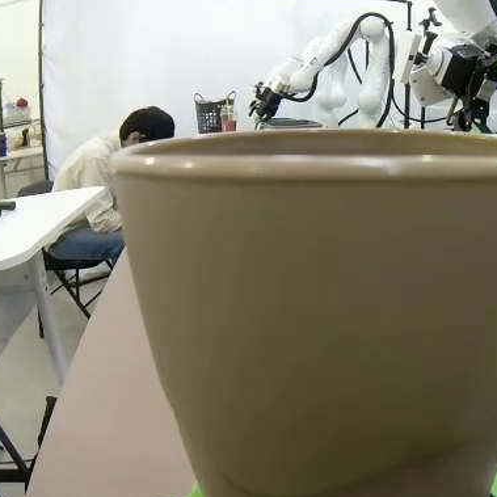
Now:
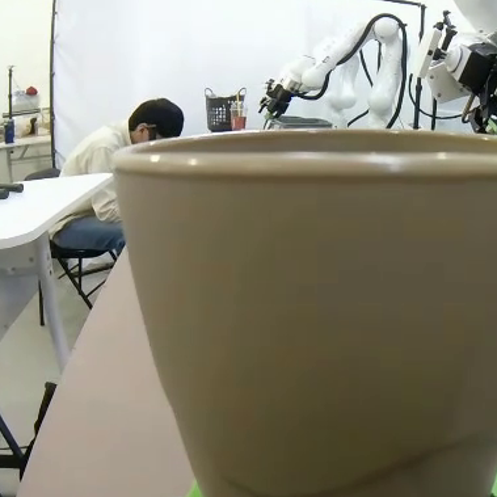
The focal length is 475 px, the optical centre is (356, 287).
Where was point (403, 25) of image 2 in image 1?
[389, 23]
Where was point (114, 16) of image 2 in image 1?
[101, 25]
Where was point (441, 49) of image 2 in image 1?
[422, 53]
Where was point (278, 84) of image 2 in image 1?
[267, 87]
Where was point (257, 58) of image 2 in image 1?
[246, 61]
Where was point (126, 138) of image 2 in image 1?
[118, 147]
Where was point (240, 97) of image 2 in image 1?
[230, 101]
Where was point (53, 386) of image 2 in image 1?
[53, 399]
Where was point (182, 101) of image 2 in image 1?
[172, 108]
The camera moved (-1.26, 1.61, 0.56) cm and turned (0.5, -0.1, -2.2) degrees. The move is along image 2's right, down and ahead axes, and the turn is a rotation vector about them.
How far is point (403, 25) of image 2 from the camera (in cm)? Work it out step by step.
In image 1: (389, 23)
Lens distortion: too large to triangulate
Depth by eye ≈ 179.9 cm
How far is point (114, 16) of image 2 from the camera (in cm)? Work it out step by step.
In image 1: (101, 25)
Lens distortion: too large to triangulate
Depth by eye ≈ 233.9 cm
